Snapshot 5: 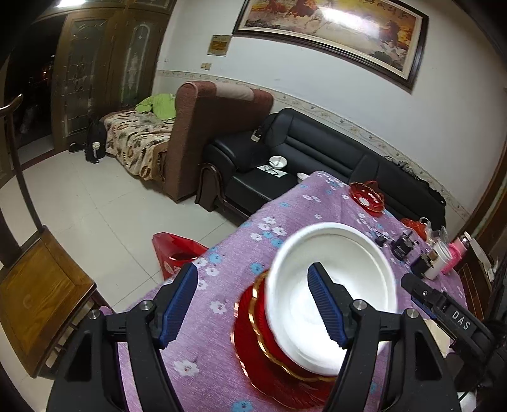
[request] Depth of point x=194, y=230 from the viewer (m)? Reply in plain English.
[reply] Along the camera's viewing axis, point x=194, y=230 is 1.34 m out.
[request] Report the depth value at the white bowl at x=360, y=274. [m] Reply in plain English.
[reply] From the lens, the white bowl at x=360, y=274 is about 0.19 m away.
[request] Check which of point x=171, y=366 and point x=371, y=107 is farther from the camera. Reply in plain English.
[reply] Of point x=171, y=366 and point x=371, y=107, the one farther from the camera is point x=371, y=107.
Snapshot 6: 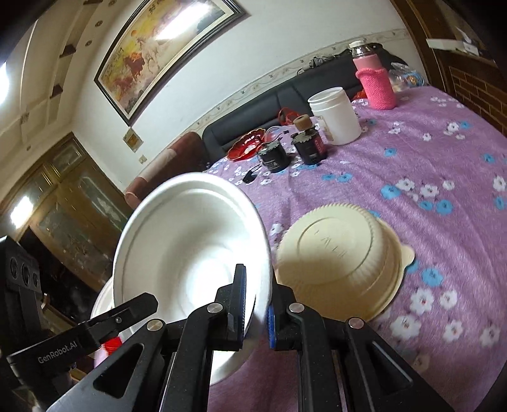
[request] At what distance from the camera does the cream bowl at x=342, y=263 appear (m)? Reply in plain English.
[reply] The camera is separated from the cream bowl at x=342, y=263 by 0.14 m.
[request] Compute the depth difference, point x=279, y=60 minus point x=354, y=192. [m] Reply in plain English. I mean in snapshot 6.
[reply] Along the depth axis, point x=279, y=60 lies beyond point x=354, y=192 by 0.94 m.
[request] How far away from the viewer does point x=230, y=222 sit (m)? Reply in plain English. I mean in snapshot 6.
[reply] Point x=230, y=222 is at a depth of 0.15 m.
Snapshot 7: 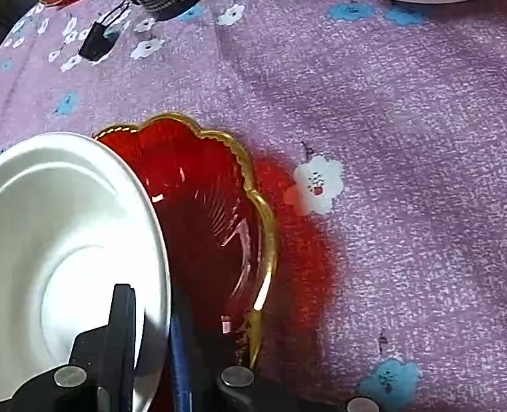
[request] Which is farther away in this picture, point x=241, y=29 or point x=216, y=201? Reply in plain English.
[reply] Between point x=241, y=29 and point x=216, y=201, the one lying at greater depth is point x=241, y=29.
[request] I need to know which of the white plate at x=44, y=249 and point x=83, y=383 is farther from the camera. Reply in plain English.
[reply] Checking the white plate at x=44, y=249 against point x=83, y=383, the farther from the camera turns out to be the white plate at x=44, y=249.
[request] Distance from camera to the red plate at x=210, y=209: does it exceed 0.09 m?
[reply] yes
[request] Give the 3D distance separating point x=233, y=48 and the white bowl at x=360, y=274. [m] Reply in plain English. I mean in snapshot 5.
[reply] The real-world distance between point x=233, y=48 and the white bowl at x=360, y=274 is approximately 2.40 m.
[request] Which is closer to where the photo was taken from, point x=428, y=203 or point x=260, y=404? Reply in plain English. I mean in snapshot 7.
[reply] Out of point x=428, y=203 and point x=260, y=404, closest to the camera is point x=260, y=404.
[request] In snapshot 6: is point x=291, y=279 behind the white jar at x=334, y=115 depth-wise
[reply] no
